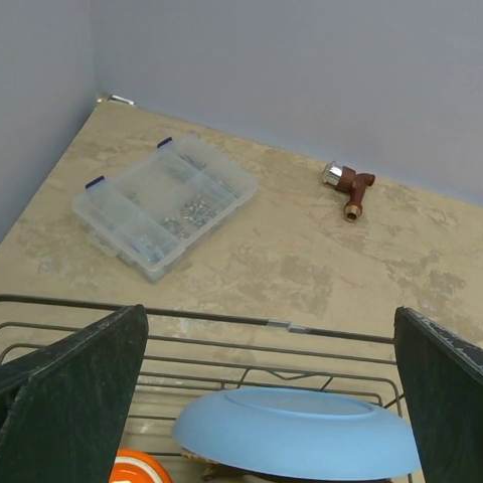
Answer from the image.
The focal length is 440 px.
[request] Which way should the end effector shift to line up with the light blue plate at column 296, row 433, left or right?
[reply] Right, judging by the image.
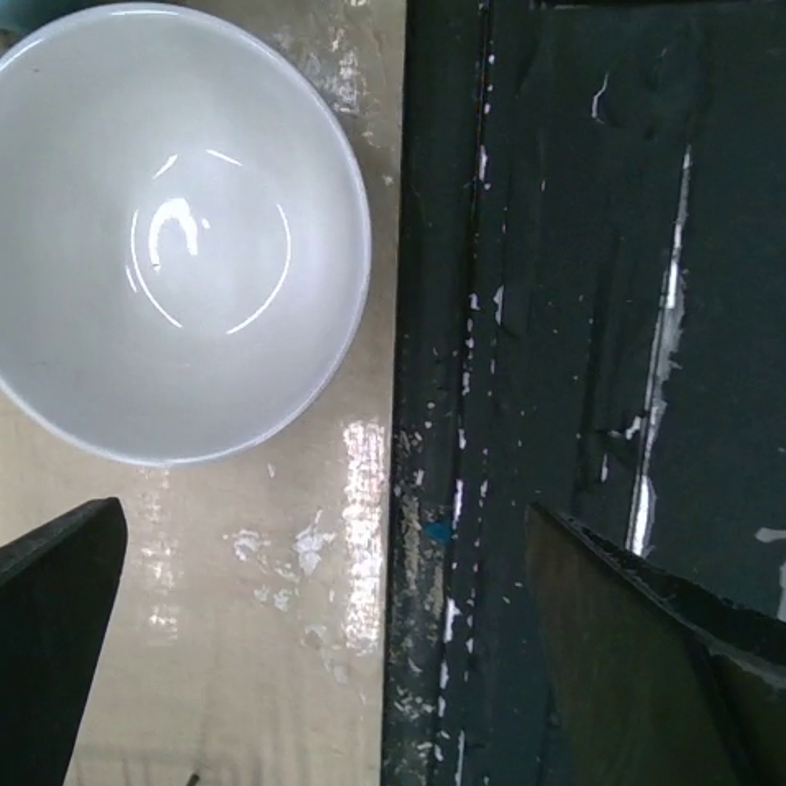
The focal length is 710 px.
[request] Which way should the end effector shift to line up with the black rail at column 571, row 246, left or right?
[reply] Right, judging by the image.
